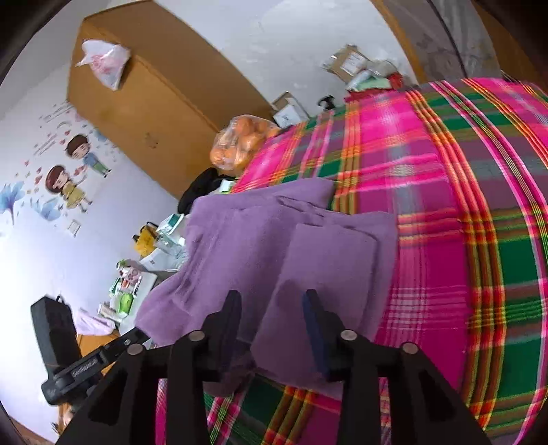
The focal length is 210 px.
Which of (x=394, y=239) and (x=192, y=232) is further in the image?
(x=192, y=232)

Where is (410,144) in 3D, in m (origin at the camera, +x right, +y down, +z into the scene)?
(0.169, -0.117, 0.195)

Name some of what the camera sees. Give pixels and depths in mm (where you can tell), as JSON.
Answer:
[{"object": "plastic bag", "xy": [104, 63]}, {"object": "wooden wardrobe", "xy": [144, 99], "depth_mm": 754}, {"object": "garment", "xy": [274, 253], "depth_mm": 163}]

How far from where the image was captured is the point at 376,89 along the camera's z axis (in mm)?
684

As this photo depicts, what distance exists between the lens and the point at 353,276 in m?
0.13

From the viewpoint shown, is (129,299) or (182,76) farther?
(129,299)

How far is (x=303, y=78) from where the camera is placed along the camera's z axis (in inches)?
38.98

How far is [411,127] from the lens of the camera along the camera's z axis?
207mm

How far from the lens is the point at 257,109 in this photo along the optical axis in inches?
44.03

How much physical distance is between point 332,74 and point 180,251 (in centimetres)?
126.0

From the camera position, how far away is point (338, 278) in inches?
5.26

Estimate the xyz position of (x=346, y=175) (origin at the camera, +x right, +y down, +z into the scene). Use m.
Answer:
(0.092, -0.080, 0.239)

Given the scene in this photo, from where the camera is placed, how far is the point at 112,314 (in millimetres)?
909

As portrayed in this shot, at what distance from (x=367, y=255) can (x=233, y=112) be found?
112.0cm

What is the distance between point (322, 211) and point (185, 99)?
3.148ft

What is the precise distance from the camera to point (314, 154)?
0.32 metres

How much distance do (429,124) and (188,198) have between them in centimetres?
81.3

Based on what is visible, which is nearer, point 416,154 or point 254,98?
point 416,154
